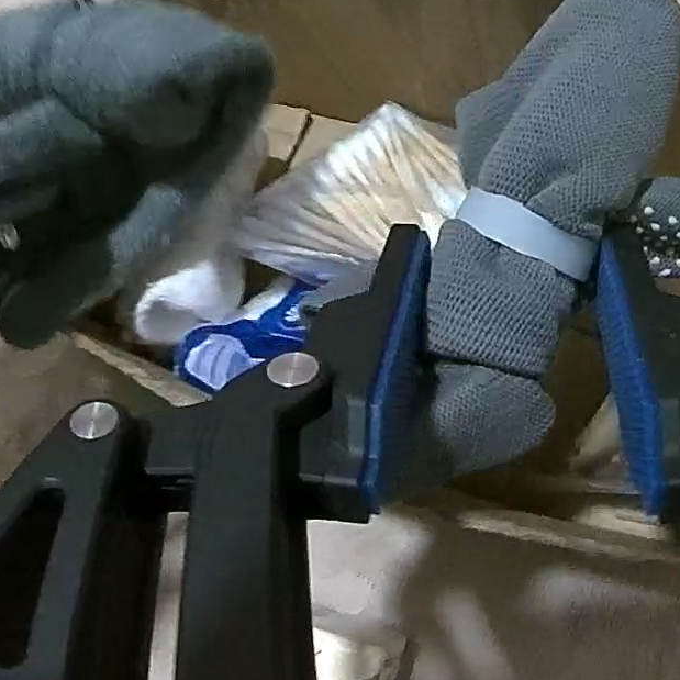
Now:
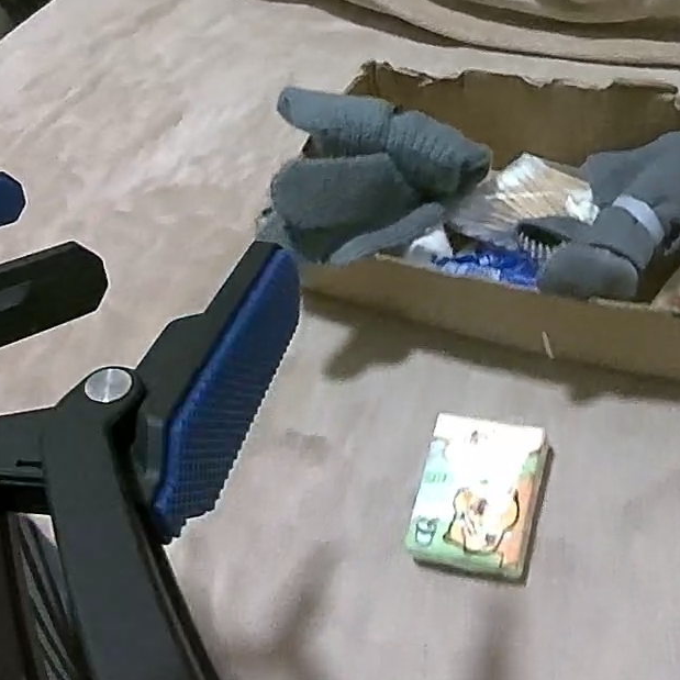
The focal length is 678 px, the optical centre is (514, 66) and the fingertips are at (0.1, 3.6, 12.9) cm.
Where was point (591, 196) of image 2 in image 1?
[458, 185]
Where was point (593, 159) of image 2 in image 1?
[463, 106]
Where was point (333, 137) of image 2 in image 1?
out of view
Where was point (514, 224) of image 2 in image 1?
[337, 248]
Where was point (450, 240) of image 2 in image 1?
[236, 280]
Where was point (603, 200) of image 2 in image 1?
[464, 189]
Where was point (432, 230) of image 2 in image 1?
[182, 260]
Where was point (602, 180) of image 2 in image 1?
[465, 143]
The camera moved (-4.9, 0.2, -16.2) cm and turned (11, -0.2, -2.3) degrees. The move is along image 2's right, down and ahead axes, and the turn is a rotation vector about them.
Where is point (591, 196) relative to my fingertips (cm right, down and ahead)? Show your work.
In image 1: (458, 185)
Lens distortion: small
Without the rotation = (458, 185) rotated by (-11, 0.2, 2.3) degrees = (450, 323)
Parallax in x = 450 - 591 = -141 px
Pixels from centre = 450 - 514 = -64 px
Depth = (focal length · move right - pixels from centre · move ahead) / parallax = (678 · (-4.9) - (-64) · (-16.2)) / (-141) = (-3322.2 - 1036.8) / (-141) = -4359 / (-141) = 30.9 cm
Right of the camera = (x - centre x) · depth / focal length = (591 - 514) · 30.9 / 678 = 3.5 cm
Down from the camera = (y - centre y) · depth / focal length = (196 - 66) · 30.9 / 678 = 5.9 cm
From the fingertips = (right, down, depth) - fingertips = (3.5, 5.9, 30.9) - (0.1, 3.6, 12.9) = (3.4, 2.3, 18.0) cm
Between the fingers? no
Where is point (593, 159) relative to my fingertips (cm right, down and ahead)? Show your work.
In image 1: (463, 106)
Lens distortion: small
Without the rotation = (463, 106) rotated by (-11, 0.2, 2.3) degrees = (460, 238)
Parallax in x = 460 - 593 = -133 px
Pixels from centre = 460 - 514 = -54 px
Depth = (focal length · move right - pixels from centre · move ahead) / parallax = (678 · (-4.9) - (-54) · (-16.2)) / (-133) = (-3322.2 - 874.8) / (-133) = -4197 / (-133) = 31.6 cm
Right of the camera = (x - centre x) · depth / focal length = (593 - 514) · 31.6 / 678 = 3.7 cm
Down from the camera = (y - centre y) · depth / focal length = (159 - 66) · 31.6 / 678 = 4.3 cm
From the fingertips = (right, down, depth) - fingertips = (3.7, 4.3, 31.6) - (0.1, 3.6, 12.9) = (3.6, 0.7, 18.7) cm
Between the fingers? no
